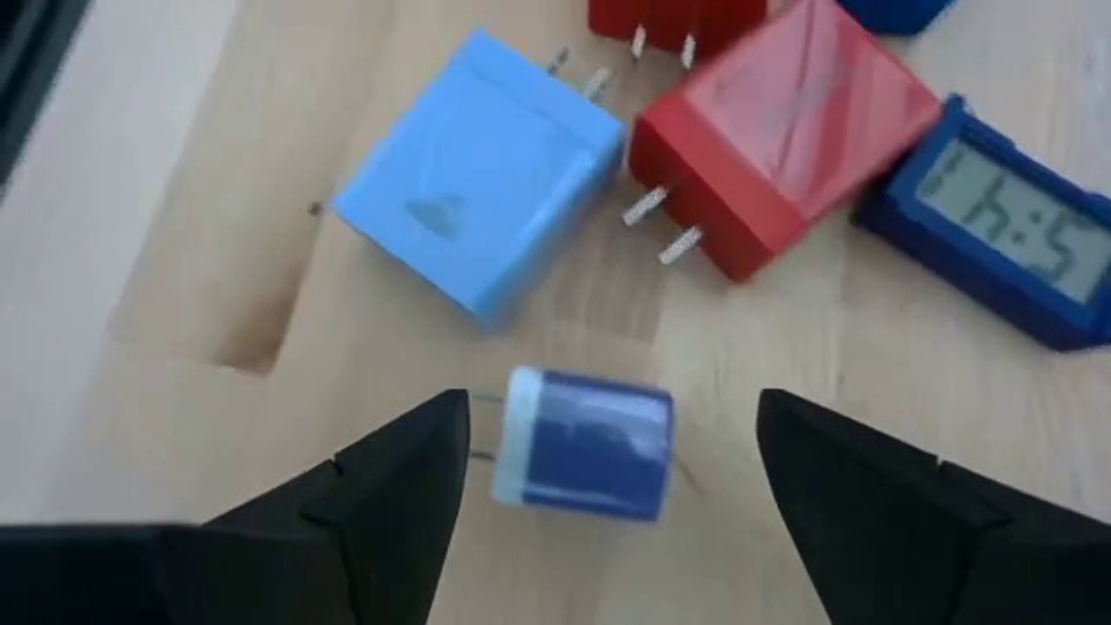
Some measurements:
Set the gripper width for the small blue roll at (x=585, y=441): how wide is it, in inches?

Roughly 1.3 inches.

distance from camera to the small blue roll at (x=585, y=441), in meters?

The depth is 0.109 meters.

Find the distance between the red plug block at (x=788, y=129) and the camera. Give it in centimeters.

The camera is 12.1 centimeters from the red plug block at (x=788, y=129).

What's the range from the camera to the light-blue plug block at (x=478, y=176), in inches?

Its depth is about 4.8 inches.

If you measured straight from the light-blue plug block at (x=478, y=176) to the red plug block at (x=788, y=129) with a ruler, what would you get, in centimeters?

Looks like 6.8 centimeters.

